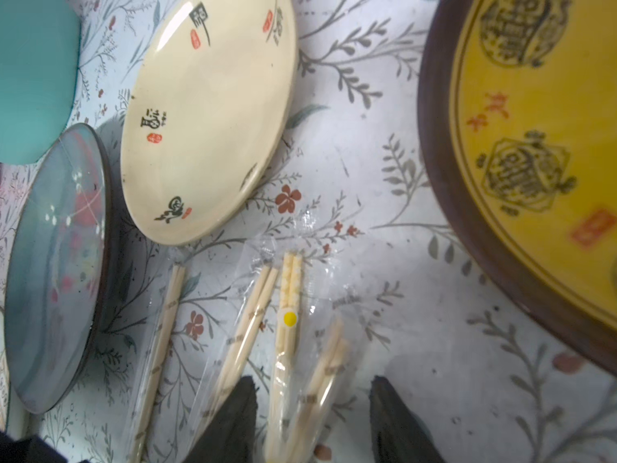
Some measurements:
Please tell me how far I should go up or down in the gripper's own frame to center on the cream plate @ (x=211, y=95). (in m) up: 0.087 meters
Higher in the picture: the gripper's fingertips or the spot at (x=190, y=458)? the gripper's fingertips
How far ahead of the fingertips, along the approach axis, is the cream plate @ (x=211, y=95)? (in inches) 5.1 inches
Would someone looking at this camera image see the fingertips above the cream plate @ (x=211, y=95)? no
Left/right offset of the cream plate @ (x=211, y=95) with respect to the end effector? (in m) left: 0.066 meters
